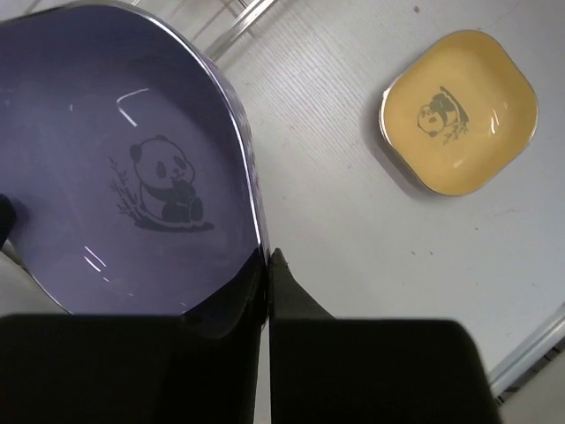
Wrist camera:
Depth-wise, which is further back, the purple plate seen at 132,177 or the yellow plate seen at 459,110?
=> The yellow plate
Taking depth into account, what's the distance between the yellow plate seen at 459,110 and the spot at 161,115 in cm?
=> About 33.8 cm
Judging by depth only, is the spot at 479,82 nearer to the viewer than the spot at 164,133?
=> No
Depth to the spot at 509,392, please. Report lengths in cm.
=> About 46.7 cm
the spot at 532,400 further from lens than the spot at 19,134
=> Yes
Which of the two, the spot at 161,115 or the spot at 367,232, is further from the camera?
=> The spot at 367,232
How far is the purple plate seen at 132,177 located from the spot at 19,134 in cm?
=> About 5.6 cm
